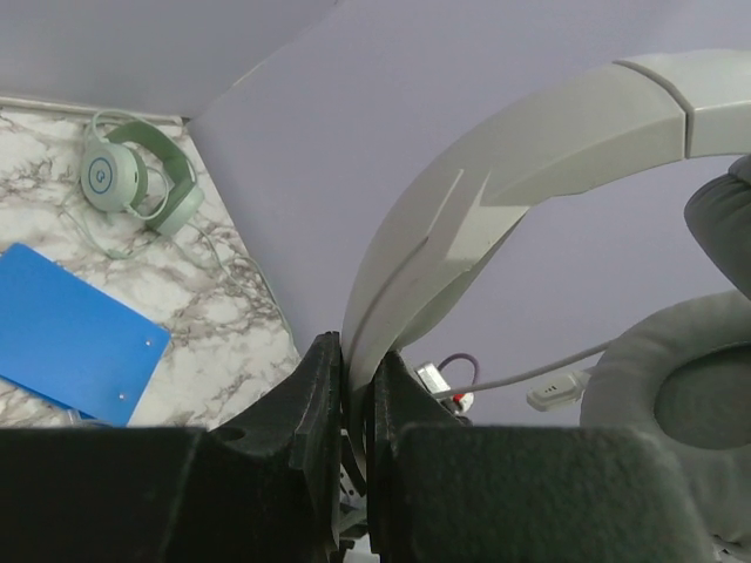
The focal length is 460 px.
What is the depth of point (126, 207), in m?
0.667
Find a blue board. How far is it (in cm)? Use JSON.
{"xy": [76, 348], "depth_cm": 58.2}
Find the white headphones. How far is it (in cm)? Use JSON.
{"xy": [113, 170], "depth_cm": 64.6}
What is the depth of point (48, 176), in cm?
64.7
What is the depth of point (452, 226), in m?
0.092
